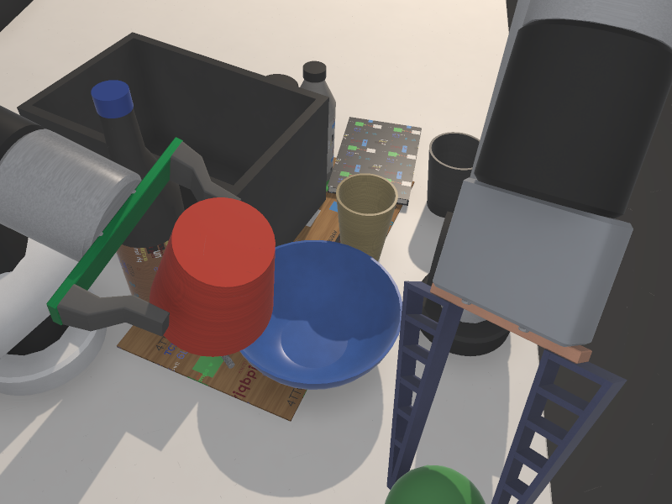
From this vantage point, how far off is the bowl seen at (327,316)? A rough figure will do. Looks like 0.71 m.
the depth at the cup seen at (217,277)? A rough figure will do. Looks like 0.32 m.
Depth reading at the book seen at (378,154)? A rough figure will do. The camera is 0.90 m from the book seen at (378,154).
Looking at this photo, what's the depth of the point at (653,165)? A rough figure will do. 1.92 m, roughly.
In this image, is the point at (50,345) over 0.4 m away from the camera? Yep
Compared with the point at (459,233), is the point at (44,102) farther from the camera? Yep
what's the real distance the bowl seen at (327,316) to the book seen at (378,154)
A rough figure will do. That's roughly 0.30 m.
